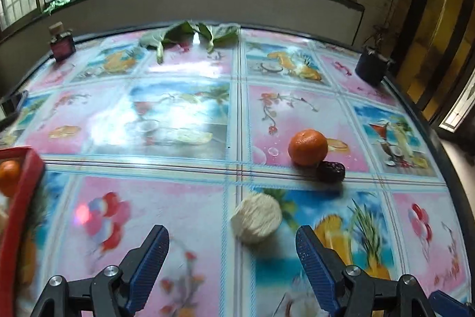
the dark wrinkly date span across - 0.018 m
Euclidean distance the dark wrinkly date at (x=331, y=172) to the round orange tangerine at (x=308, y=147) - 0.028 m
